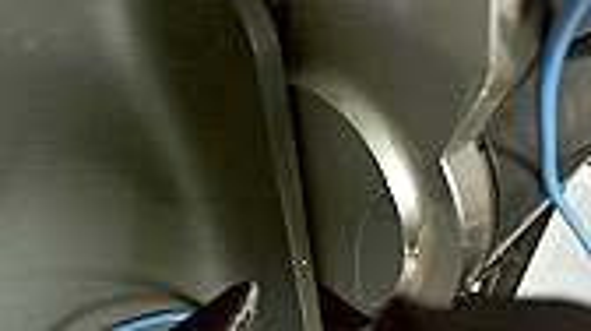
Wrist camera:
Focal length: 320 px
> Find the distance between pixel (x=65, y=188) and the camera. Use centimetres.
11.9 centimetres.
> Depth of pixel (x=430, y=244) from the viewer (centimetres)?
10.2 centimetres.
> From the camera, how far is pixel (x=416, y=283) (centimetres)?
11.1 centimetres.
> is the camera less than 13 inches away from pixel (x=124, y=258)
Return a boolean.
True
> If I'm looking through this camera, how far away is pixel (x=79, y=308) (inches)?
5.0 inches.
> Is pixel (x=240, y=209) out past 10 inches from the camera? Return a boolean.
False
